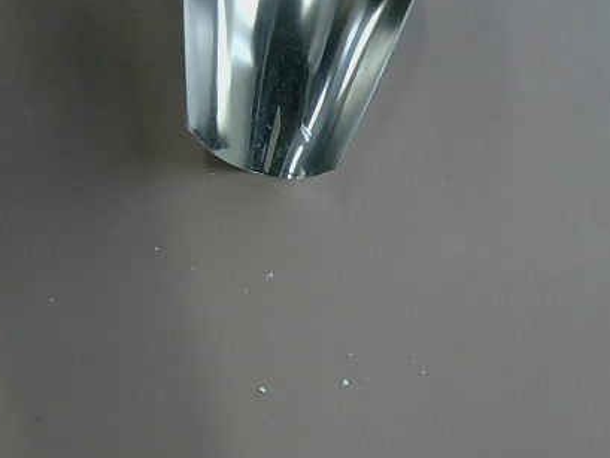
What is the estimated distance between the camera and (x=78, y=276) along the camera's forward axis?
0.329 m

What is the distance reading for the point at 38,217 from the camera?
32.7 cm

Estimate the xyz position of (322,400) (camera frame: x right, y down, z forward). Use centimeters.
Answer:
(0.9, 8.3, 33.2)

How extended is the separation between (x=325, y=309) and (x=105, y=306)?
0.103 metres

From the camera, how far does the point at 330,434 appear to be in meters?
0.334

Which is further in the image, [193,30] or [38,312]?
[38,312]

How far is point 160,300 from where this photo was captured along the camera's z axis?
0.329 m

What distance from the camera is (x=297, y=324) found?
329mm

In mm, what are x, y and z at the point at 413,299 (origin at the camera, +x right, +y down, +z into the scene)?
(52, 34, 327)

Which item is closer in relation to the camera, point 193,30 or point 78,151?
point 193,30

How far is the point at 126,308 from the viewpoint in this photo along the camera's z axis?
33.0cm

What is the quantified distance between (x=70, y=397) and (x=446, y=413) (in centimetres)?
17.9

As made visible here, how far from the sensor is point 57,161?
1.065 feet

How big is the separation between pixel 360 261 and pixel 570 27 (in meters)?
0.148

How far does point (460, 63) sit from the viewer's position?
318mm

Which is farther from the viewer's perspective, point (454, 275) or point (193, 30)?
point (454, 275)

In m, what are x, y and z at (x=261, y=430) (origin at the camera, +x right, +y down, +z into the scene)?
(-0.021, 0.097, 0.334)

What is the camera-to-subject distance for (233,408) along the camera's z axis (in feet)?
1.094

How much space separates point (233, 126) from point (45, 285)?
116 mm

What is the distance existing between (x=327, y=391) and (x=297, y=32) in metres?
0.167

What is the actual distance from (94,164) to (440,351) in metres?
0.184
